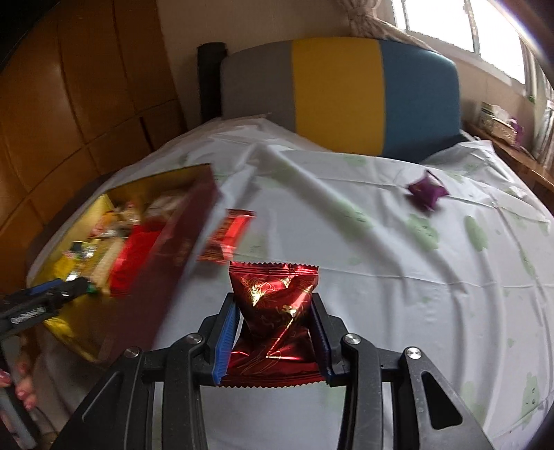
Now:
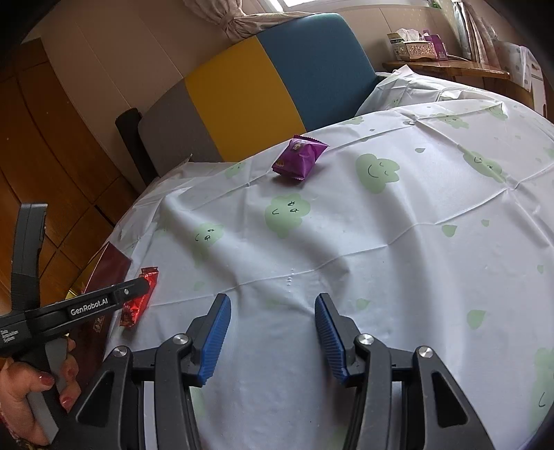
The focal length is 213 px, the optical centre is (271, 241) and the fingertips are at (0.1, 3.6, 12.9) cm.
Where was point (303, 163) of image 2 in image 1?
[434, 198]
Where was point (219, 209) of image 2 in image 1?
[354, 194]
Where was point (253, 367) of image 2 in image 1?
[418, 343]
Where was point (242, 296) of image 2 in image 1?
[406, 287]
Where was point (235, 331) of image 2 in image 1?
[403, 314]
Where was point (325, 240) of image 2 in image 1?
[454, 268]
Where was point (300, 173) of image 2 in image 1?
[431, 205]
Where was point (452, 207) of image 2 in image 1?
[509, 281]
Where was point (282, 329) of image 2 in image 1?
[434, 318]
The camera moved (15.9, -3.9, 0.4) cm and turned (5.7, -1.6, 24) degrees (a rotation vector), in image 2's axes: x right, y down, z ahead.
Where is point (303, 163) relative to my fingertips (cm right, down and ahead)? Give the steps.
In image 1: (434, 198)
Lens distortion: too large to triangulate
Depth ≈ 22.7 cm
Right of the camera ≈ 3.7 cm
Down from the camera ≈ -8.9 cm
From the fingertips = (right, down, depth) - fingertips = (3.7, -8.9, 22.7) - (0.1, 3.6, 12.9) = (3.6, -12.5, 9.8) cm
Would closing now pinch that exact spot? no
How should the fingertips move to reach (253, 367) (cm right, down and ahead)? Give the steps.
In image 1: (418, 343)
Lens distortion: too large to triangulate
Depth ≈ 11.3 cm
Right of the camera ≈ -1.1 cm
Down from the camera ≈ 7.7 cm
From the fingertips = (right, down, depth) - fingertips = (-1.1, 7.7, 11.3) - (0.1, 3.6, 12.9) = (-1.2, 4.1, -1.6) cm
Would closing now pinch that exact spot? no
